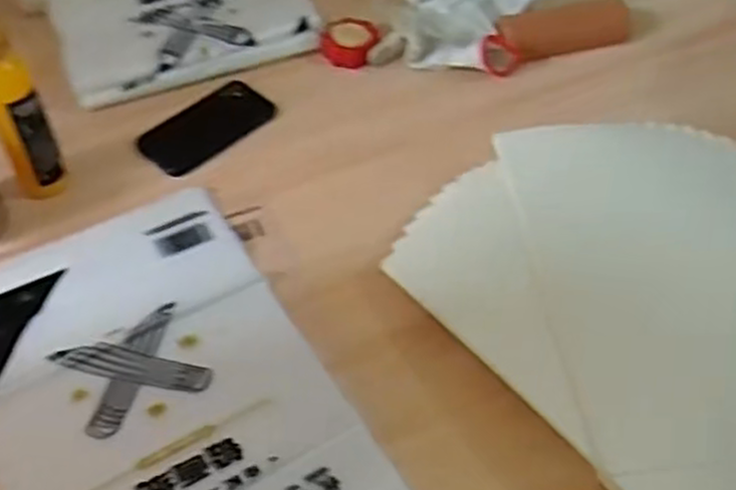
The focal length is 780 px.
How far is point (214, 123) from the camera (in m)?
0.852
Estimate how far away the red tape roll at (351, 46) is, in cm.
92.7
